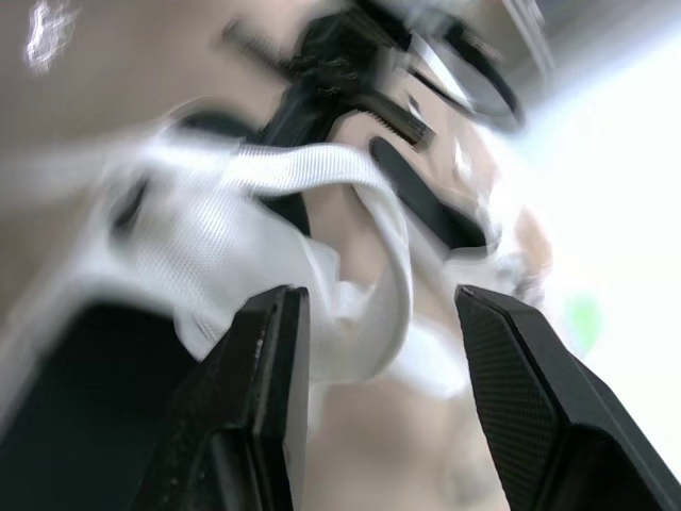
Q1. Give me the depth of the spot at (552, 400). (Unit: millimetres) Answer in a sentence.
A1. From the lens, the spot at (552, 400) is about 61 mm away.

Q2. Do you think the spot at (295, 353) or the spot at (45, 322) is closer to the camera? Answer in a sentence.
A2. Of the two, the spot at (295, 353) and the spot at (45, 322), the one nearest the camera is the spot at (295, 353).

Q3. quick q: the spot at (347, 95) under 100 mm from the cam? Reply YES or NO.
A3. NO

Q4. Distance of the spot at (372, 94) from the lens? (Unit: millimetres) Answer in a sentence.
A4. The spot at (372, 94) has a depth from the camera of 211 mm.

